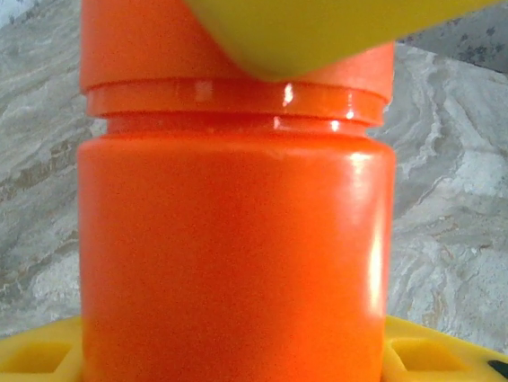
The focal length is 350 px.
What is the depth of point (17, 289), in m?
0.306
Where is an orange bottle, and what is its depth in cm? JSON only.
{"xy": [235, 193], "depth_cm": 4.6}
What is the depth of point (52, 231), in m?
0.338
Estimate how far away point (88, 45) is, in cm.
5.5
